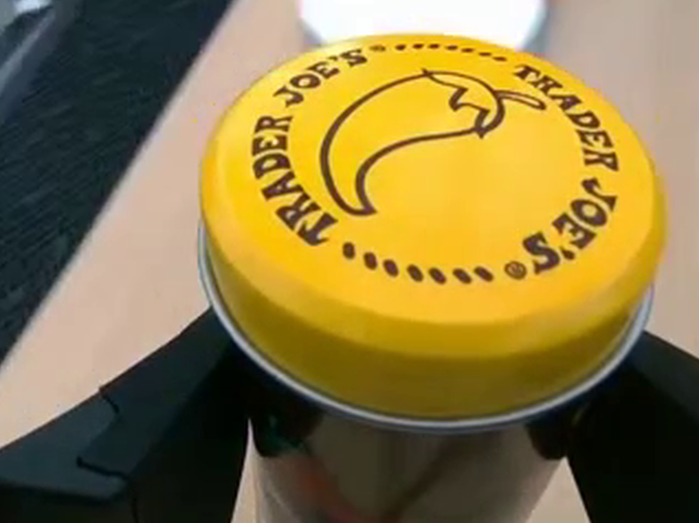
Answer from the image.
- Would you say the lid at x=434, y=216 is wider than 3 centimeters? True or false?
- true
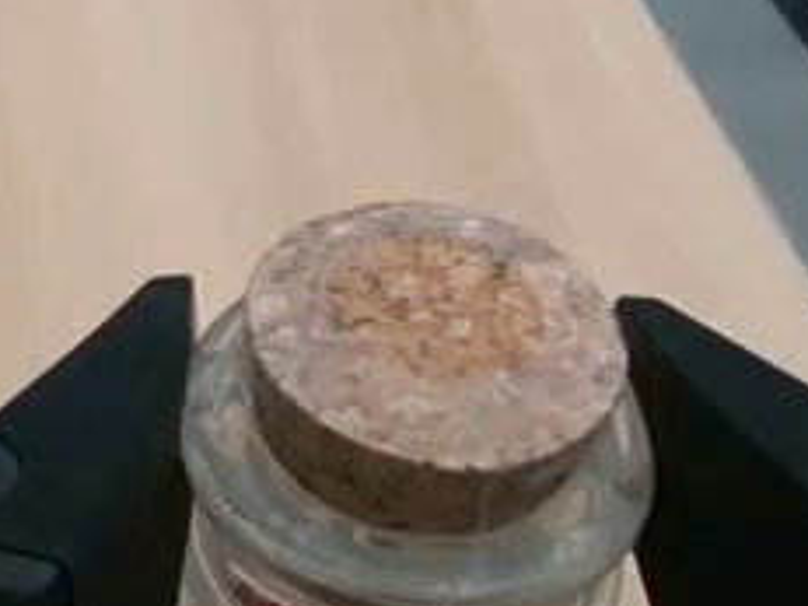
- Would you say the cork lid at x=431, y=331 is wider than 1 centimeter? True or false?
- true
